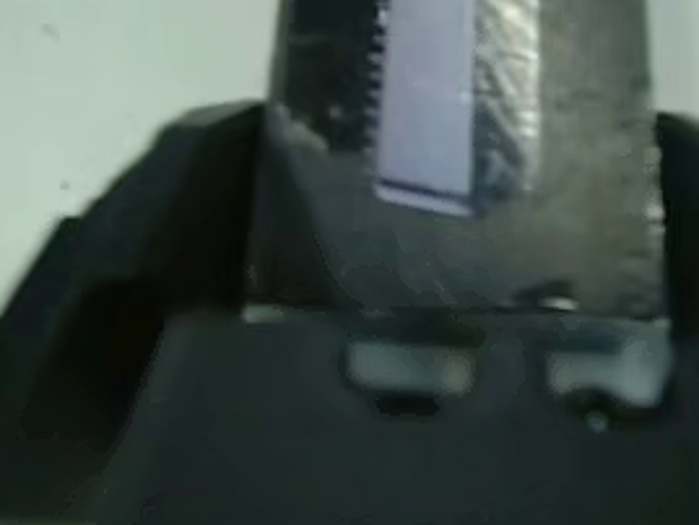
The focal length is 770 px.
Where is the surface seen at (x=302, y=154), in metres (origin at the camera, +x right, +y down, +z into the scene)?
(-0.006, -0.014, 0.099)

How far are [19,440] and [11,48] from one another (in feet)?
0.396

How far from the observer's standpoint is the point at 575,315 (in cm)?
8.8

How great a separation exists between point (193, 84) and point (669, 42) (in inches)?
3.88

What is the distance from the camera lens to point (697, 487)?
49 mm

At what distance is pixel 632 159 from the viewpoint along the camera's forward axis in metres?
0.092

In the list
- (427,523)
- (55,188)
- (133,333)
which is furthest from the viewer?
(55,188)

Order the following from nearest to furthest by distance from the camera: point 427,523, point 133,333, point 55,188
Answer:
point 427,523 < point 133,333 < point 55,188

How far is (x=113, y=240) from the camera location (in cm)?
8.4

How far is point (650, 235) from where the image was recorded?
0.293 ft

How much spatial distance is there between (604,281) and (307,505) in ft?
0.171

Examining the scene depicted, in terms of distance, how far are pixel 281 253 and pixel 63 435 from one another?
3.5 centimetres

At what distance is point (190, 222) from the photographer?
8.7cm

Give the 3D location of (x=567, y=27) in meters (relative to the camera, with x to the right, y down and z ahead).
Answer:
(0.029, -0.032, 0.098)

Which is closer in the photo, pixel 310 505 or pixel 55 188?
pixel 310 505

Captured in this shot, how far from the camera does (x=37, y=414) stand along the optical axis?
0.229 feet

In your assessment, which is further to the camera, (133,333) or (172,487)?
(133,333)

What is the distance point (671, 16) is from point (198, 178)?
0.113 m

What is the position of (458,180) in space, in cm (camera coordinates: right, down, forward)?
(1.4, -1.0, 9.4)

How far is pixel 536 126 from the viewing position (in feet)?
0.311

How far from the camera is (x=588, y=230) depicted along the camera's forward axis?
0.090 meters

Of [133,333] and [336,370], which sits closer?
[336,370]

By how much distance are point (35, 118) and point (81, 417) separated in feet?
0.347
